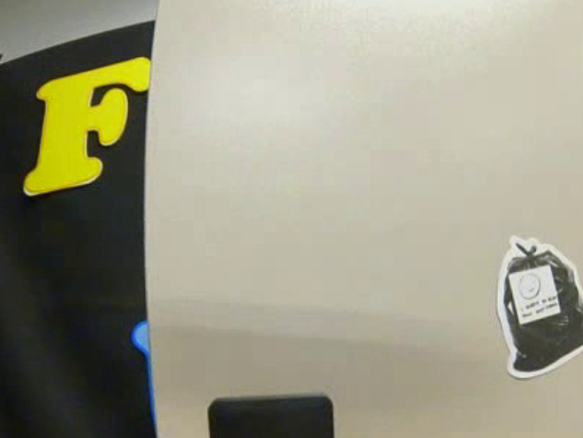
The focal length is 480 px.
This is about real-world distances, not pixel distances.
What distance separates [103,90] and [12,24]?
424 mm

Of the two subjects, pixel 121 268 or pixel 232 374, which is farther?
pixel 121 268

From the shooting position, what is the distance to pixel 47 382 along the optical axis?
2.256ft

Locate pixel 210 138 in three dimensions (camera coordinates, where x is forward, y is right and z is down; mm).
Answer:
(156, -27, -32)

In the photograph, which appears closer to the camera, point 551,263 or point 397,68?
point 551,263

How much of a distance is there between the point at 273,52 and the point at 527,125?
0.316 ft

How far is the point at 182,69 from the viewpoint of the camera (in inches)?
6.48

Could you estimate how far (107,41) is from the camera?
0.866 meters

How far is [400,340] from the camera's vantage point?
137 millimetres

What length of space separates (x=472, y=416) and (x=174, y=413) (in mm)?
96

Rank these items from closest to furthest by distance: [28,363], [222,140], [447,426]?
[447,426] < [222,140] < [28,363]

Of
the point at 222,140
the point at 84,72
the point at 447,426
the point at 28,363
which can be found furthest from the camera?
the point at 84,72

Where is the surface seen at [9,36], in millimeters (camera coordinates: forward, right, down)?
(908, -642, -550)

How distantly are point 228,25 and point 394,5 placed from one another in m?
0.066

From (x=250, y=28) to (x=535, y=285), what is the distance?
147 mm

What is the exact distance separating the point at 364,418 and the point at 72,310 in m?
0.727

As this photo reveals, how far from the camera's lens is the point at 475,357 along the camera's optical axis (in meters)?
0.136

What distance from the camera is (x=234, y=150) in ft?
0.507

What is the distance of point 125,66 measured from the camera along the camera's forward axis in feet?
2.764

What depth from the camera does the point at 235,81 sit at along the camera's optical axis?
0.534 feet

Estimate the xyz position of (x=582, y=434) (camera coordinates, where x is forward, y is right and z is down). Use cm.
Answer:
(12.9, 10.7, 7.9)

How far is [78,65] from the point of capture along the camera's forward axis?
85.3cm

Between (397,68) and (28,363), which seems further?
(28,363)
